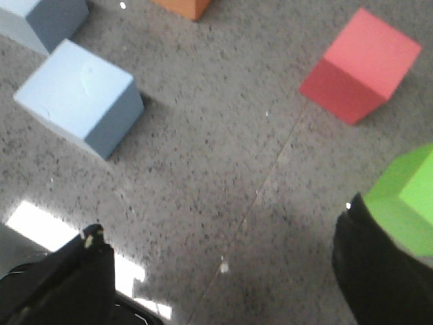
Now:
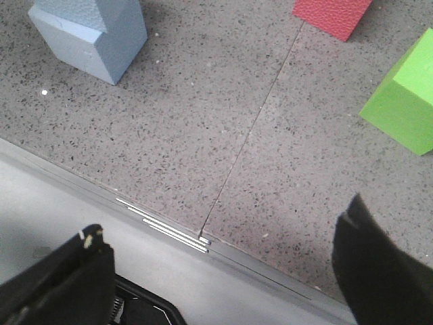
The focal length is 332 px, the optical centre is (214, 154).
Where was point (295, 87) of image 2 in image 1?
[294, 173]
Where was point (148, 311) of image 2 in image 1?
[129, 318]
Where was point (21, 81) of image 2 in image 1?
[3, 150]
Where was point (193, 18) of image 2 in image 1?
[194, 86]
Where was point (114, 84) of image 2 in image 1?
[104, 158]
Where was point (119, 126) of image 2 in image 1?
[107, 206]
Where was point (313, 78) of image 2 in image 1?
[314, 163]
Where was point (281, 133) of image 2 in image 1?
[278, 223]
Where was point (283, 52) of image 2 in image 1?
[285, 132]
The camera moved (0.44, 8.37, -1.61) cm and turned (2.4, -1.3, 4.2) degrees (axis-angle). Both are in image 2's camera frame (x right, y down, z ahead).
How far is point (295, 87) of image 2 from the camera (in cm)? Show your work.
Same point in image 1: (294, 173)
Lens distortion: small
Corrected for the turn = (294, 173) rotated by (-2.4, 1.3, -4.2) degrees = (304, 181)
Shift in y = 181 − 87 = 94 px
Pixels from centre = 181 − 154 = 27 px
Depth = (focal length × move down − pixels from centre × move ahead) / shift = (332 × 8.37 − 27 × (-1.61)) / 94 = (2778.84 − (-43.47)) / 94 = 2822.31 / 94 = 30.0 cm
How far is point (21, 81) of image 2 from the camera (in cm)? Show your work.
Same point in image 1: (3, 150)
Lens distortion: small
Corrected for the turn = (3, 150) rotated by (-2.4, 1.3, -4.2) degrees = (14, 179)
Shift in y = 179 − 81 = 98 px
Pixels from centre = 179 − 154 = 25 px
Depth = (focal length × move down − pixels from centre × move ahead) / shift = (332 × 8.37 − 25 × (-1.61)) / 98 = (2778.84 − (-40.25)) / 98 = 2819.09 / 98 = 28.8 cm
